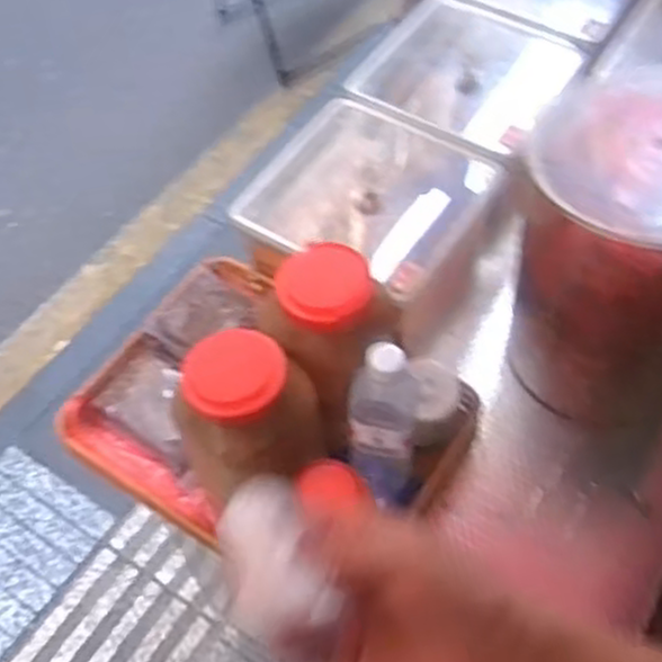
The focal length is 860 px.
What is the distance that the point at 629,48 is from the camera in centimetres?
103.3

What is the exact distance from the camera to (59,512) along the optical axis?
1695mm

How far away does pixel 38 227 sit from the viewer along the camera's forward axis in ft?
7.738

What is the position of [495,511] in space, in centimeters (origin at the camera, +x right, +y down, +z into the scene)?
(17.7, 19.3, 92.6)

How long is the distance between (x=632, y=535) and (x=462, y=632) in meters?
0.635

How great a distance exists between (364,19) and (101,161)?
3.175ft

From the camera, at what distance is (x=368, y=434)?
0.803m

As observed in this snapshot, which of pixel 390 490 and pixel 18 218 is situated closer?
pixel 390 490

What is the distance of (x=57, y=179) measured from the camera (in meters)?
2.460

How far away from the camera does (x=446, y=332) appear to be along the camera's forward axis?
3.519 feet

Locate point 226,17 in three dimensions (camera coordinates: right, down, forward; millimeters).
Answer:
(-309, -929, 2510)

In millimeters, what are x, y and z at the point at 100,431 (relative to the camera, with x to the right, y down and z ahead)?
(-250, 109, 954)

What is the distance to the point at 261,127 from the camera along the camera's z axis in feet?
7.793

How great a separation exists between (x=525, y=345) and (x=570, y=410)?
85mm

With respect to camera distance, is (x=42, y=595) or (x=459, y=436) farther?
(x=42, y=595)

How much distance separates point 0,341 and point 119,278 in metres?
0.326

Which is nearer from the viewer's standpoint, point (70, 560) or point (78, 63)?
point (70, 560)

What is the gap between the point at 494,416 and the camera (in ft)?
3.174

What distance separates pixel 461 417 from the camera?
931 mm

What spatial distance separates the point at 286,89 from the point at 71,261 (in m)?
0.775

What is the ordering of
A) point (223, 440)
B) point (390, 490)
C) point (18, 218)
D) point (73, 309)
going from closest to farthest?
point (223, 440), point (390, 490), point (73, 309), point (18, 218)

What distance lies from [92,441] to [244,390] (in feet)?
0.884

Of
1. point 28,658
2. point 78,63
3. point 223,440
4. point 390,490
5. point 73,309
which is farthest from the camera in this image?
point 78,63
